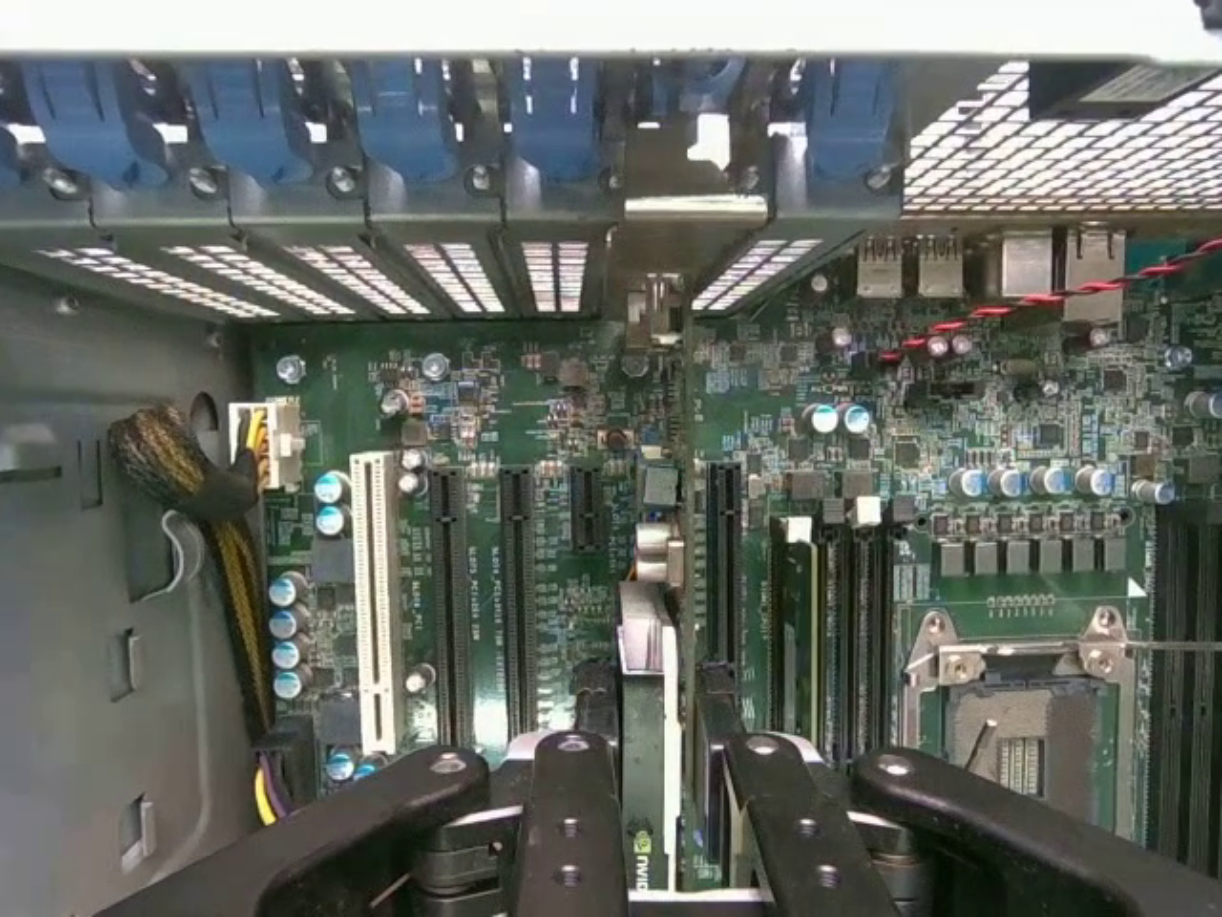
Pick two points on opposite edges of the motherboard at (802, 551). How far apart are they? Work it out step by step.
True size ≈ 27.6 cm
Edges: (265, 540), (1155, 559)
Size in pixels = √((1155 - 265)² + (559 - 540)²) = 890 px
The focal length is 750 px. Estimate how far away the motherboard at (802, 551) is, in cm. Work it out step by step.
Depth = focal length · true size / size in pixels = 750 · 27.6 / 890 = 23.3 cm
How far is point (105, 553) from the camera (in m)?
0.159
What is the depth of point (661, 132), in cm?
11.4
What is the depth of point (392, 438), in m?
0.221
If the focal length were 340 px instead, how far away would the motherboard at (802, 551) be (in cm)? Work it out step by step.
Depth = focal length · true size / size in pixels = 340 · 27.6 / 890 = 10.5 cm
